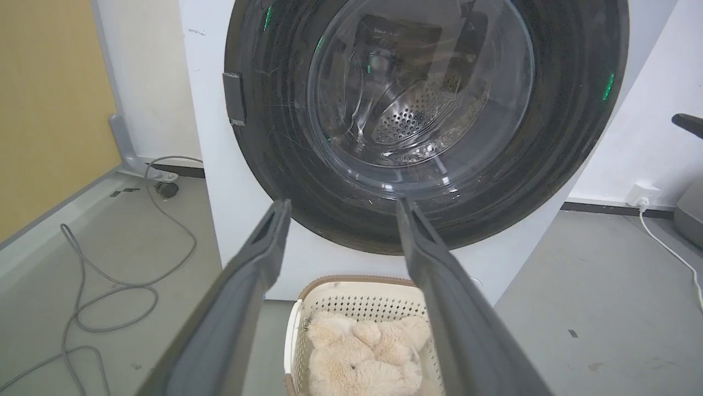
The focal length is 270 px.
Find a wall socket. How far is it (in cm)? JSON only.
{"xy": [643, 190], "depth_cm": 105.7}
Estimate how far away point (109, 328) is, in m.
0.533
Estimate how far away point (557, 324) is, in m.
0.659
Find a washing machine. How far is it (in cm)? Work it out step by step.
Pixel: (433, 102)
Opposite edges: (202, 152), (590, 152)
Size in the image = 590 − 202 = 388 px
True size ≈ 55.7 cm
Depth = focal length × true size ÷ size in the image = 270 × 55.7 ÷ 388 = 38.8 cm
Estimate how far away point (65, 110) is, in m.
0.681
